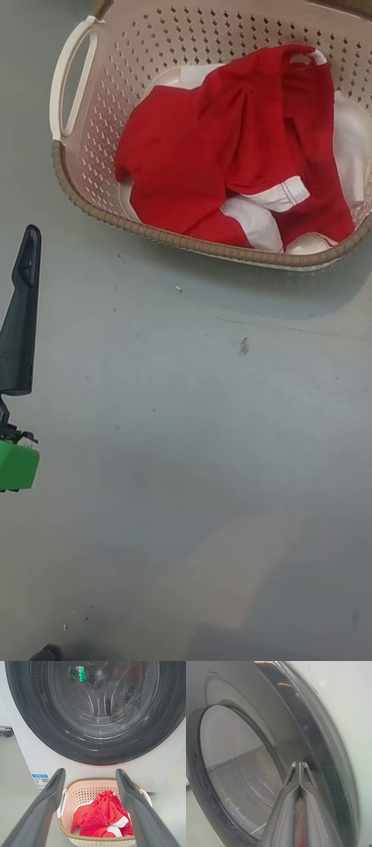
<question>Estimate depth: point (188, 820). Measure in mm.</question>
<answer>746mm</answer>
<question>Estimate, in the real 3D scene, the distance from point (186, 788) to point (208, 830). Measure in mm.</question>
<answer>493mm</answer>
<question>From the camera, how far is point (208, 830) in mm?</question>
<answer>680mm</answer>
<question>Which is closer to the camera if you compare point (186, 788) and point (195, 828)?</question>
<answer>point (195, 828)</answer>
